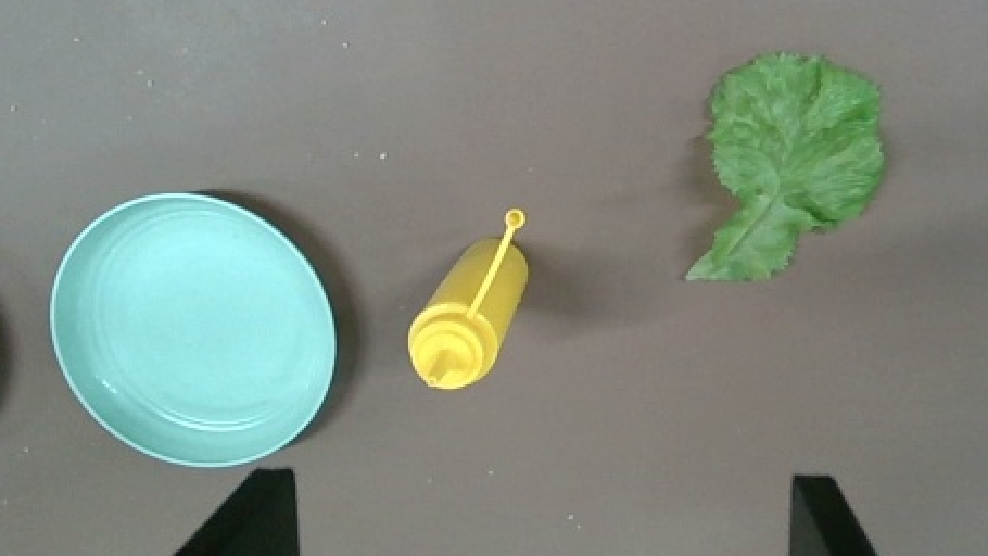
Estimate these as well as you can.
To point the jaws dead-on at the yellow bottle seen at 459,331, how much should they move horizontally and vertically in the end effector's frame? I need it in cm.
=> 6 centimetres left, 4 centimetres down
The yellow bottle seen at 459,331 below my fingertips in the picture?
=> no
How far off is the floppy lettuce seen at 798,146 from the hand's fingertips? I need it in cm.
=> about 42 centimetres
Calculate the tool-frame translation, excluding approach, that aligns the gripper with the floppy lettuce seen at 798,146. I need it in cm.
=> 14 centimetres right, 4 centimetres up
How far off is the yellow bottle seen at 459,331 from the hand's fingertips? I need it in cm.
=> about 27 centimetres
